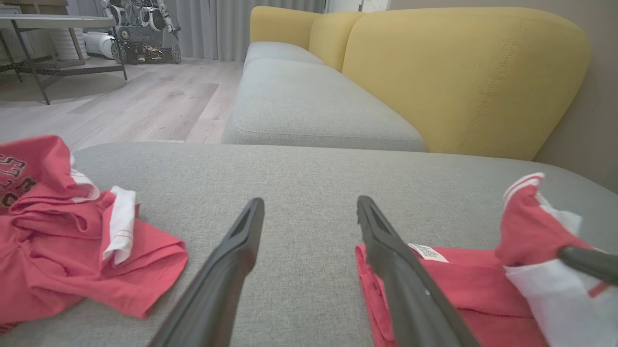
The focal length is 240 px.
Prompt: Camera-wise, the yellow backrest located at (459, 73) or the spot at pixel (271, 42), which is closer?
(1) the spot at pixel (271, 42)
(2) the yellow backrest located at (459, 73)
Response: 2

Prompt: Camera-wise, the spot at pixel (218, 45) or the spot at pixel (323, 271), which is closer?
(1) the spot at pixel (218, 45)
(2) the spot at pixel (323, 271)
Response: 2

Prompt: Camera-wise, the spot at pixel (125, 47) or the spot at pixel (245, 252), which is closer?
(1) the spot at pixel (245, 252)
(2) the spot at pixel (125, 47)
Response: 1

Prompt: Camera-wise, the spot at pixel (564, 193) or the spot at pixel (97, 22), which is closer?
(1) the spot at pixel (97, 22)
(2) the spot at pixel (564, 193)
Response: 2

